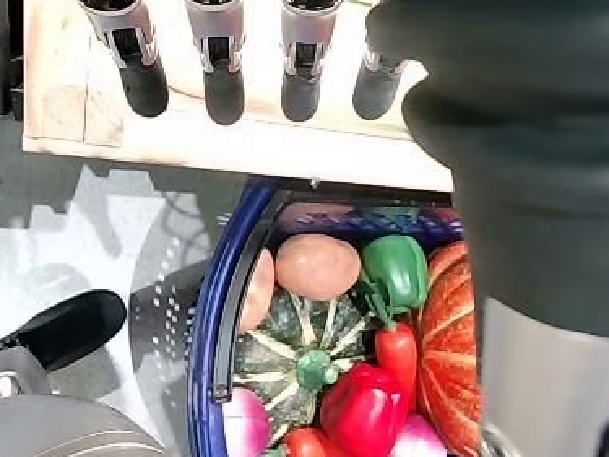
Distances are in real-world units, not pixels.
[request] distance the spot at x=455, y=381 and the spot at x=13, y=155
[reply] 555 mm
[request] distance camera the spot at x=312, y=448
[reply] 499 mm
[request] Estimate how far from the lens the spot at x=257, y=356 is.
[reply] 513 mm
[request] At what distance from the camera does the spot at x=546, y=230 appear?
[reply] 53 mm
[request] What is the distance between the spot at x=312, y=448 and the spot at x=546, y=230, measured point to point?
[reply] 495 mm
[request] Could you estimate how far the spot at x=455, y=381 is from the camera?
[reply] 500 mm
